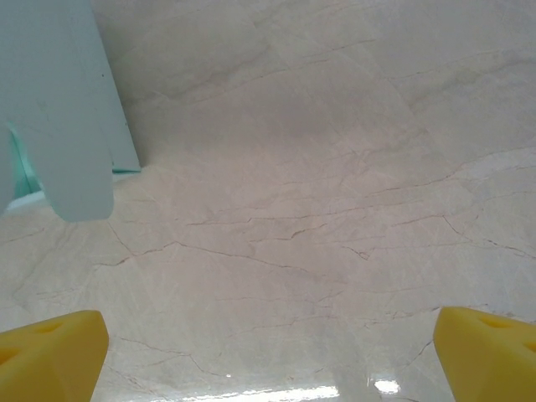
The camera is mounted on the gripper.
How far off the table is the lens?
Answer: approximately 252 mm
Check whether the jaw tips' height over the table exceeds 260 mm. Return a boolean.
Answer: false
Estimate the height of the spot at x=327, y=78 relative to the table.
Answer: approximately 0 mm
